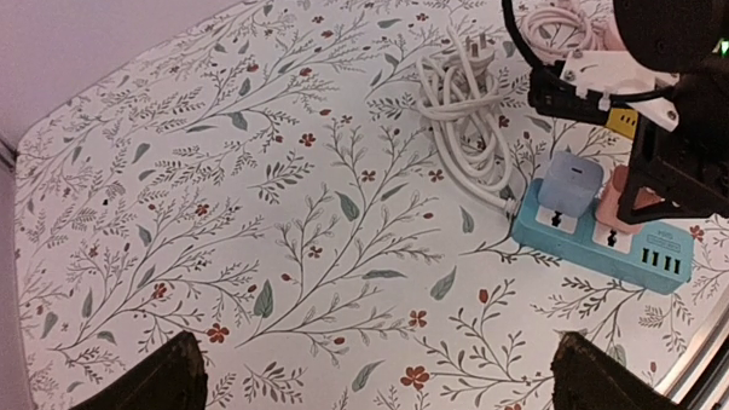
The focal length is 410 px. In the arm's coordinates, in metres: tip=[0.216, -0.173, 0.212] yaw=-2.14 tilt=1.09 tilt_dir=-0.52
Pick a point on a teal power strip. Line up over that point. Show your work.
Teal power strip: at (653, 259)
Going straight down, the gripper lands at: (403, 401)
Error right in the picture ≈ 0.202 m
Error up in the picture ≈ 0.082 m
Picture right, in the arm's axes = (cos(yaw), sin(yaw)) = (cos(-2.14), sin(-2.14)) = (-0.539, -0.842)
Picture up, in the arm's axes = (-sin(yaw), cos(yaw)) = (0.842, -0.539)
Move = error right × picture right + error up × picture up = 0.202 × (-0.539, -0.842) + 0.082 × (0.842, -0.539) = (-0.040, -0.214) m
Goal = tip + move = (0.216, -0.173) + (-0.040, -0.214) = (0.176, -0.387) m
Length of the move = √((-0.040)² + (-0.214)²) = 0.218 m
Already lined up (within 0.02 m)? 0.218 ≥ 0.02, so no
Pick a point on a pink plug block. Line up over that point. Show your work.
Pink plug block: at (611, 200)
Going straight down, the gripper lands at: (403, 401)
Error right in the picture ≈ 0.159 m
Error up in the picture ≈ 0.121 m
Picture right, in the arm's axes = (cos(yaw), sin(yaw)) = (cos(-2.14), sin(-2.14)) = (-0.539, -0.842)
Picture up, in the arm's axes = (-sin(yaw), cos(yaw)) = (0.842, -0.539)
Move = error right × picture right + error up × picture up = 0.159 × (-0.539, -0.842) + 0.121 × (0.842, -0.539) = (0.016, -0.199) m
Goal = tip + move = (0.216, -0.173) + (0.016, -0.199) = (0.232, -0.372) m
Length of the move = √(0.016² + (-0.199)²) = 0.200 m
Already lined up (within 0.02 m)? 0.200 ≥ 0.02, so no
